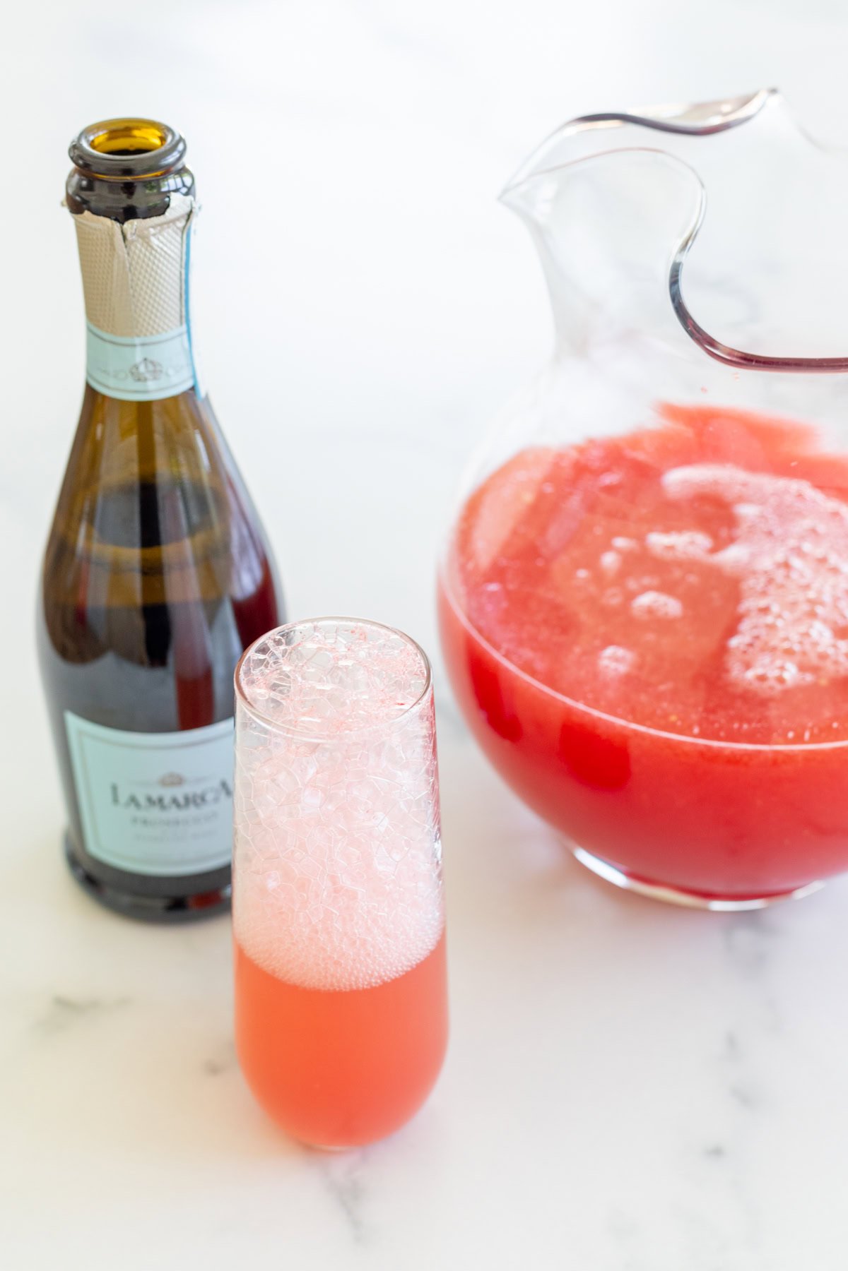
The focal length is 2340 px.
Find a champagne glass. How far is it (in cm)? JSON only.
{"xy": [336, 881], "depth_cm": 60.2}
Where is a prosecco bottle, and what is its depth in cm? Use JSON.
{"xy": [146, 552], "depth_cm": 69.2}
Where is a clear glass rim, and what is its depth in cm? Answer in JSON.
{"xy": [352, 731], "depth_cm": 58.7}
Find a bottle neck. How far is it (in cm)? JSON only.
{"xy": [138, 301], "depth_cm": 63.6}
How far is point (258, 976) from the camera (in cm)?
62.4
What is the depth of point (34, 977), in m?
0.702
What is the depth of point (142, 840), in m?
0.702
